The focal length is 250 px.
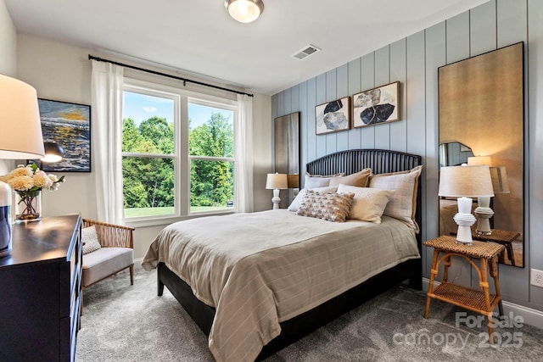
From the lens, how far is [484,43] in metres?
2.25

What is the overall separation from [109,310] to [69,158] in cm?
184

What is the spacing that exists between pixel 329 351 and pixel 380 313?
73 cm

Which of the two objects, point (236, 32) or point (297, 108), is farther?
point (297, 108)

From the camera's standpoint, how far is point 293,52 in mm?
3188

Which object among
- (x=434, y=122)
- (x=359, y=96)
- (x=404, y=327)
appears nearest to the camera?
(x=404, y=327)

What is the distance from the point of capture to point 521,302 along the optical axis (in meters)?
2.06

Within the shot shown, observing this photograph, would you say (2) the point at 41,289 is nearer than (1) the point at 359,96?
Yes

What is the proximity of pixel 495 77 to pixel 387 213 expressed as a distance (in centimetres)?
150

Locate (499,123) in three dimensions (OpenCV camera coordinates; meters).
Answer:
(1.94, -0.49, 2.13)

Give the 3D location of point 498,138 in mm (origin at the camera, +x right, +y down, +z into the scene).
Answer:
(1940, -363, 2137)

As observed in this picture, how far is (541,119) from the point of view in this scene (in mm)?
1934

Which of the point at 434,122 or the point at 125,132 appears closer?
the point at 434,122

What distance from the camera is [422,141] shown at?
8.82ft

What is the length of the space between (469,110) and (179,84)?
3.61 metres

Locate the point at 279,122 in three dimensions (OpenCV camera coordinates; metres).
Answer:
(0.15, -1.07, 4.55)

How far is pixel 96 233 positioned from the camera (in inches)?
108

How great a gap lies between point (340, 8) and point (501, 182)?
2.05m

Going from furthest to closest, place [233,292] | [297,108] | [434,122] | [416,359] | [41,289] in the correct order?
1. [297,108]
2. [434,122]
3. [416,359]
4. [233,292]
5. [41,289]

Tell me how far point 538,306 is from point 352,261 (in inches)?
61.0

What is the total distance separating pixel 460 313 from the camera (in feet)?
7.06

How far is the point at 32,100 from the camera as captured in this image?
106 cm

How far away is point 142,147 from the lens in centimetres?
353
